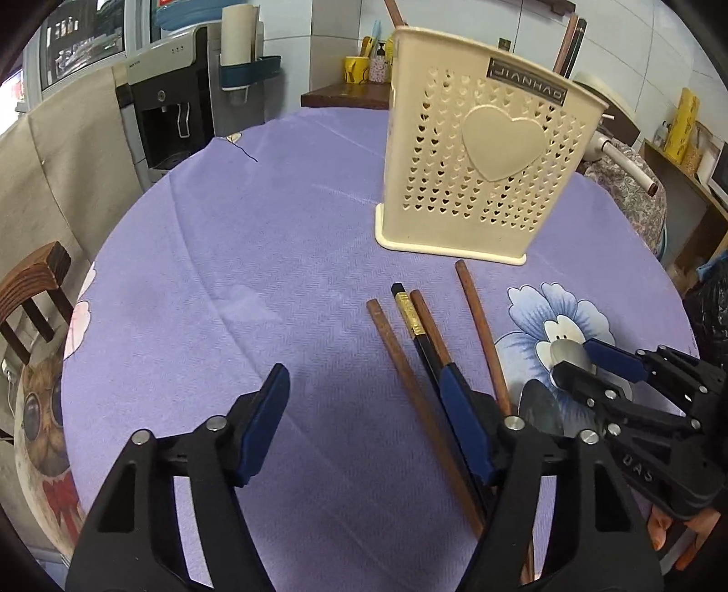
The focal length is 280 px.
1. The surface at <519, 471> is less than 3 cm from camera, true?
No
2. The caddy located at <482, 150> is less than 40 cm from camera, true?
Yes
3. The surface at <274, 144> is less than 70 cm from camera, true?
Yes
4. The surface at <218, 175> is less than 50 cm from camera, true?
Yes
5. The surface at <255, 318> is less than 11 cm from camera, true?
No
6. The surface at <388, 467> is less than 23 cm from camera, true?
Yes
